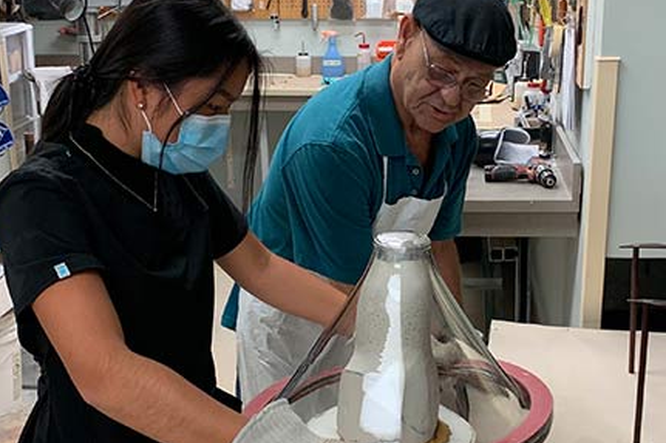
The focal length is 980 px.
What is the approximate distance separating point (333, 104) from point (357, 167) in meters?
0.14

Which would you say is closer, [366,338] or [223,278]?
[366,338]

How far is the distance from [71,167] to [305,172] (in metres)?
0.51

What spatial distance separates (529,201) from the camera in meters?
2.34

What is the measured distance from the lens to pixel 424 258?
114cm

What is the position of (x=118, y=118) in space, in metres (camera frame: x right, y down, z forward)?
(-0.27, -0.13, 1.25)

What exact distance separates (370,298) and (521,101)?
9.12 feet

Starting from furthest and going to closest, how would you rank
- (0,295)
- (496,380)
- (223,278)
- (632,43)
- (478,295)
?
(223,278)
(478,295)
(0,295)
(632,43)
(496,380)

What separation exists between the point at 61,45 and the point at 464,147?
12.5 feet

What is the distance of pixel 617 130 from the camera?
6.83 feet

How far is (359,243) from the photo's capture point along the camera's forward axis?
1.66 m

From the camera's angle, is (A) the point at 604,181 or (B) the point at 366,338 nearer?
(B) the point at 366,338

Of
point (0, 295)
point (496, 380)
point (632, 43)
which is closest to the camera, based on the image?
point (496, 380)

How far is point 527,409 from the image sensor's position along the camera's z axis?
1.18 meters

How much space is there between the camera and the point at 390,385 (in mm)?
1131

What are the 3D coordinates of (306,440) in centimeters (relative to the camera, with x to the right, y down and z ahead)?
(-3, 23, 102)

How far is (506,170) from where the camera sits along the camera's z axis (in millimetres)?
2631

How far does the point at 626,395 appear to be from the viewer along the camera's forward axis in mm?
1781

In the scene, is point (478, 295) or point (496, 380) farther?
point (478, 295)

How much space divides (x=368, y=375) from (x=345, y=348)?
0.12 m

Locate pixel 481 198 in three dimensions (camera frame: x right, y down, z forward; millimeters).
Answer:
(374, -57, 2469)

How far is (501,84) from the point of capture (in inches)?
174

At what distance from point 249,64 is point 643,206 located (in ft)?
3.80
